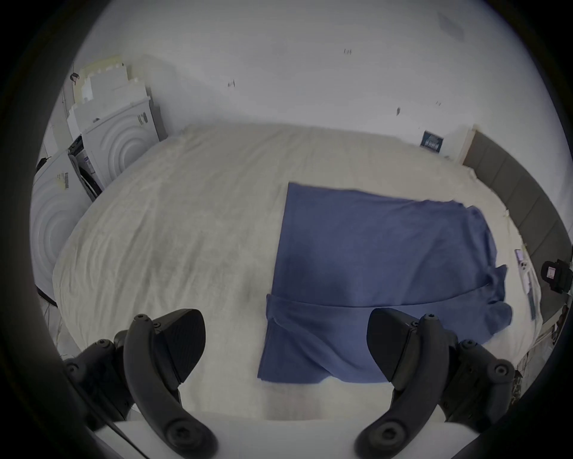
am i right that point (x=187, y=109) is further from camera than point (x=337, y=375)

Yes

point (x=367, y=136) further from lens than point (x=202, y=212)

Yes

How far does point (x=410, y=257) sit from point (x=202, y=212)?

43.7 cm

